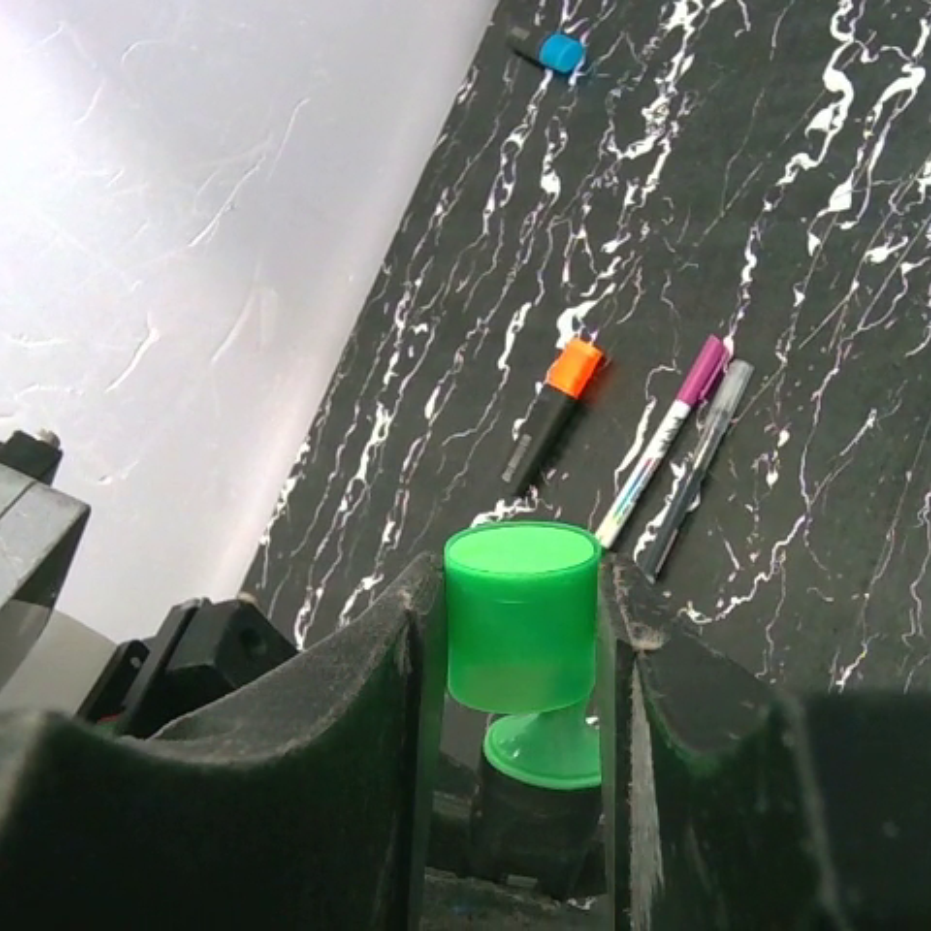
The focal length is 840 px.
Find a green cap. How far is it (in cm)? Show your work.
Pixel: (522, 567)
Opposite edges: (522, 522), (522, 712)
Span in the image = 712 - 522 = 190 px
Physical span ≈ 3.2 cm
Depth = focal length × physical span / span in the image = 840 × 3.2 / 190 = 14.1 cm
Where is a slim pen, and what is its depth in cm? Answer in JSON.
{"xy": [706, 369], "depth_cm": 47.3}
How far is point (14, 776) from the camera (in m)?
0.039
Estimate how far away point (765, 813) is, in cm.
4.8
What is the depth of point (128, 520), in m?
0.664
